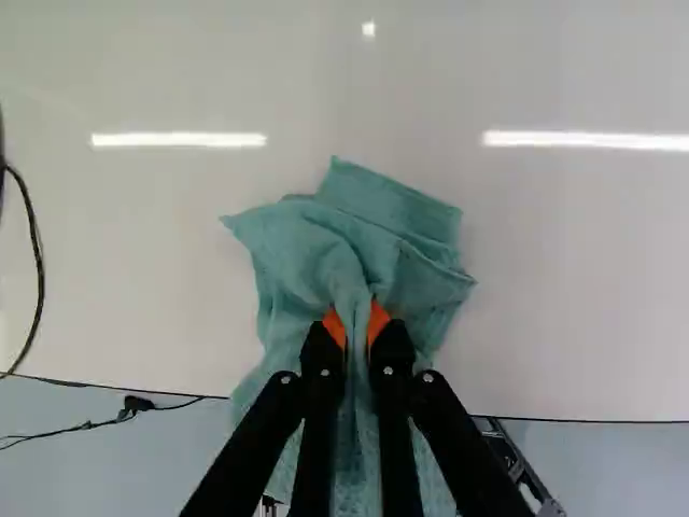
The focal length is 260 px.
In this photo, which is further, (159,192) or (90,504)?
(90,504)

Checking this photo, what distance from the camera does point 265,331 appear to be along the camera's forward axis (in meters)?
0.188

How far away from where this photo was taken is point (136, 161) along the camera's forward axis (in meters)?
0.228

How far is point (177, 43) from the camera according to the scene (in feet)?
0.721

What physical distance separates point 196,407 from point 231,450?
1.304 metres

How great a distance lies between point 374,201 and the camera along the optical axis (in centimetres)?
18.0

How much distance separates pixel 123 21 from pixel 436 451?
1.357 ft

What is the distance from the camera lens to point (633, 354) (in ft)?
0.616

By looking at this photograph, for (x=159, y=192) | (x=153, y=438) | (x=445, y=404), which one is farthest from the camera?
(x=153, y=438)

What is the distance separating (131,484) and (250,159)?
1745 mm

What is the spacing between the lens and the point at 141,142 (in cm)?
22.7

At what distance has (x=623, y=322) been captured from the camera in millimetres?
189

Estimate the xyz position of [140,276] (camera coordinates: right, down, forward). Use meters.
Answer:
(-0.196, 0.006, 0.232)

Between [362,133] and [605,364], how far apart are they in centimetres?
25.9

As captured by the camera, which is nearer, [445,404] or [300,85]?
[445,404]

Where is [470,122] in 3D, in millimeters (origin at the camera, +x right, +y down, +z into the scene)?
(90, -114, 198)

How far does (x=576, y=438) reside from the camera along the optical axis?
905 mm

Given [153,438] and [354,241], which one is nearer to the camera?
[354,241]

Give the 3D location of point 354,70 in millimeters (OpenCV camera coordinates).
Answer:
(0, -160, 205)

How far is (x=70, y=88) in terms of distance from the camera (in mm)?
233

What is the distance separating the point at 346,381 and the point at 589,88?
0.272m

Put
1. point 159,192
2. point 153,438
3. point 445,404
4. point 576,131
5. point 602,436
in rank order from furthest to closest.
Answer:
1. point 153,438
2. point 602,436
3. point 159,192
4. point 576,131
5. point 445,404

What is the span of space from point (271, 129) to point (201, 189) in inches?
3.13
